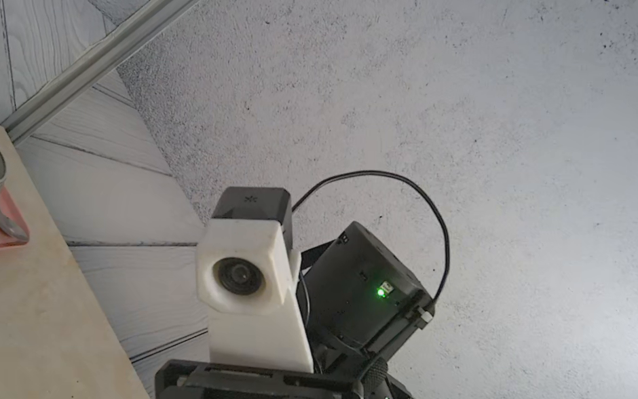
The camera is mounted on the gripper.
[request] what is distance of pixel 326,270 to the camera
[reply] The distance from the camera to pixel 326,270 is 0.255 meters.
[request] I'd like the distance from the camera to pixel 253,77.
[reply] From where the picture was taken, pixel 253,77 is about 0.743 meters away.
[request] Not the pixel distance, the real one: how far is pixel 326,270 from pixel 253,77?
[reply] The direct distance between pixel 326,270 and pixel 253,77 works out to 0.545 meters.
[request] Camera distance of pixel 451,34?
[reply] The distance between the lens and pixel 451,34 is 0.729 meters.
